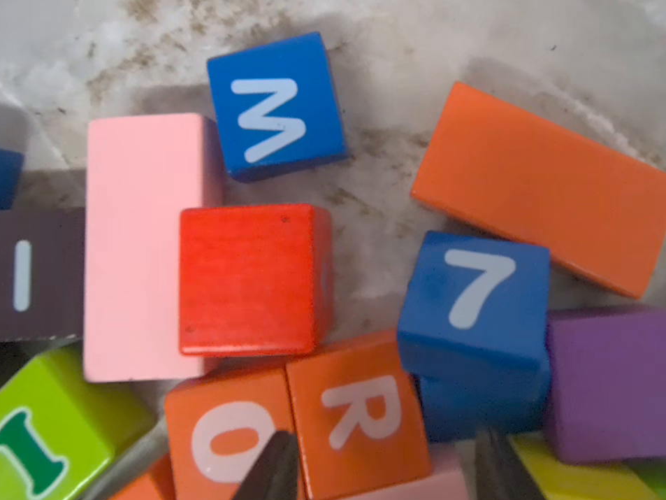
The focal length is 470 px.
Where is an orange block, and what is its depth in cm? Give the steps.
Pixel: (511, 174)
Endpoints: (431, 139), (663, 241)
Span in the image = √((663 - 431)² + (241 - 139)²) = 253 px
True span ≈ 5.9 cm
Depth = focal length · true span / span in the image = 470 · 5.9 / 253 = 11.0 cm
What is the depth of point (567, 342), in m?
0.109
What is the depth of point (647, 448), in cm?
10.7
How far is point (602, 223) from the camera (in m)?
0.112
